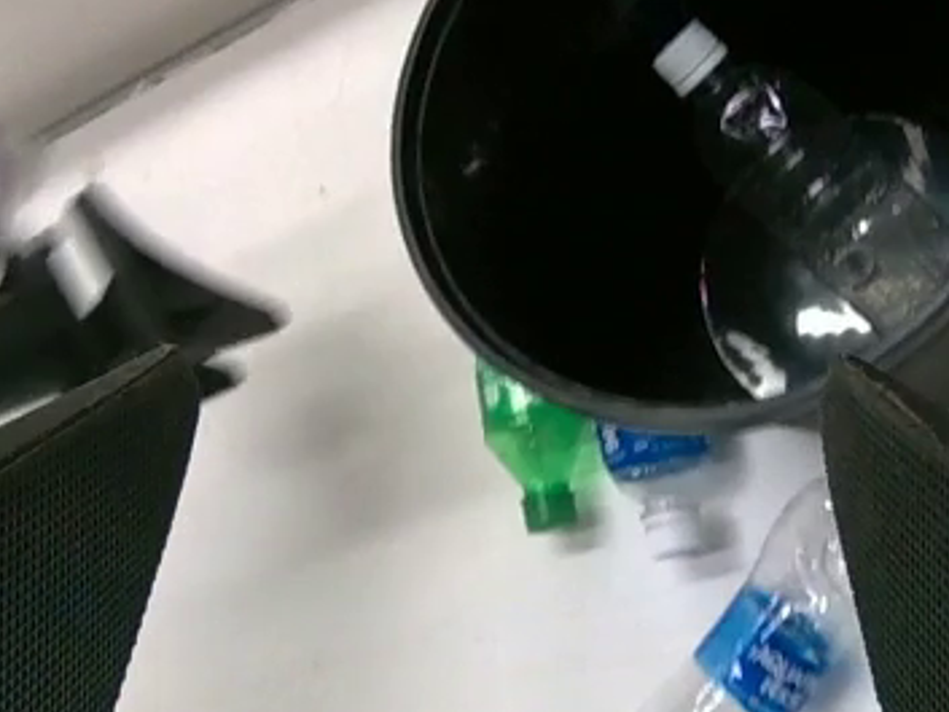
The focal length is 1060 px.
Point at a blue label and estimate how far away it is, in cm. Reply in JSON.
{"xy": [767, 651], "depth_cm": 49.7}
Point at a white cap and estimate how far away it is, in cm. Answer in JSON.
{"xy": [694, 49], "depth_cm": 48.8}
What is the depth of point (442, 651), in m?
0.64
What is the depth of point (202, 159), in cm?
84.8
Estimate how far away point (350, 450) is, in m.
0.71
